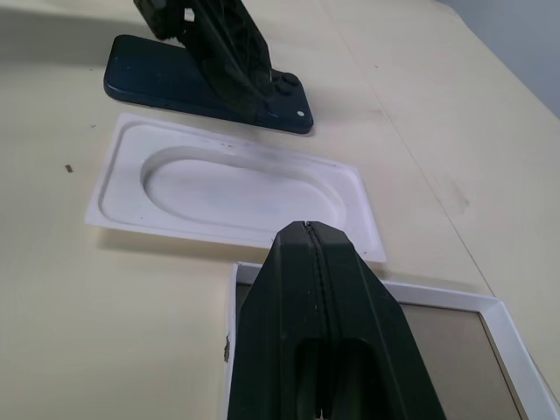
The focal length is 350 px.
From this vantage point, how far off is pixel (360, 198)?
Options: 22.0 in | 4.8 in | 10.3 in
10.3 in
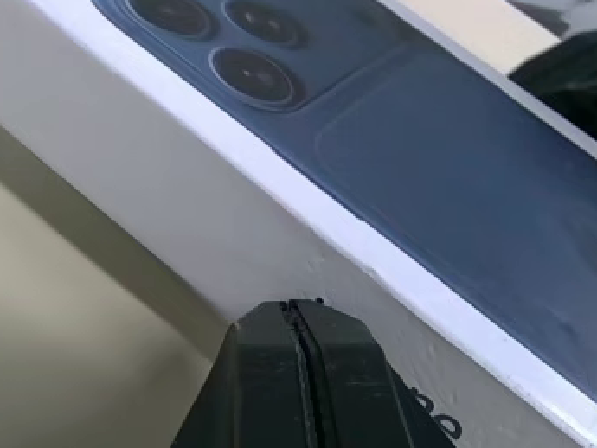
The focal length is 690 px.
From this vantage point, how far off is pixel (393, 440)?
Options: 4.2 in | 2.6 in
2.6 in
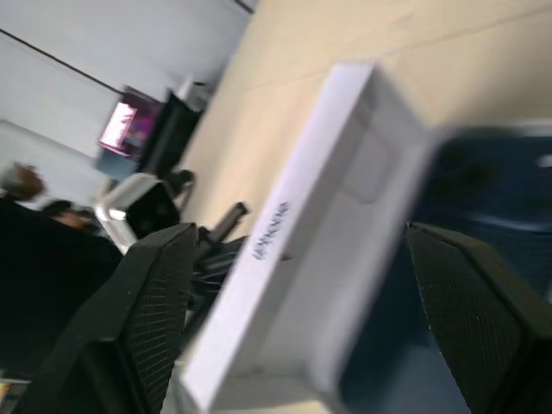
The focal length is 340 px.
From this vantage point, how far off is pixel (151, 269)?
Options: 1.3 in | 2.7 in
2.7 in
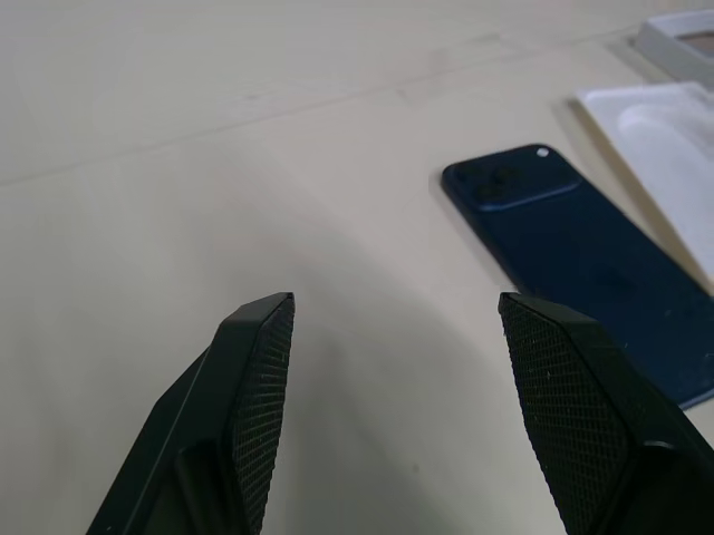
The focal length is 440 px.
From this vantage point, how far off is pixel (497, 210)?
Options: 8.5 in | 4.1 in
8.5 in
